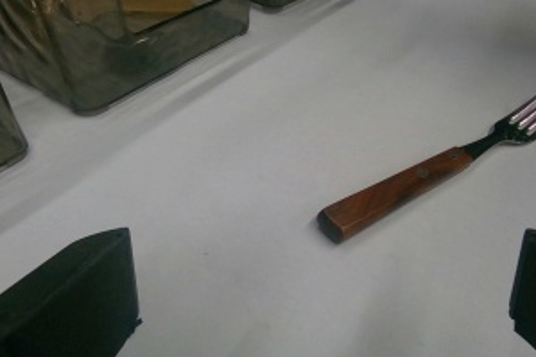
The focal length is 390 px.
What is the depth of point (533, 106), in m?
0.27
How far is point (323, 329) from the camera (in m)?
0.14
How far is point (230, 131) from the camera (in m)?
0.21
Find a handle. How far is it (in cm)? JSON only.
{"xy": [352, 214], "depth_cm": 16.9}
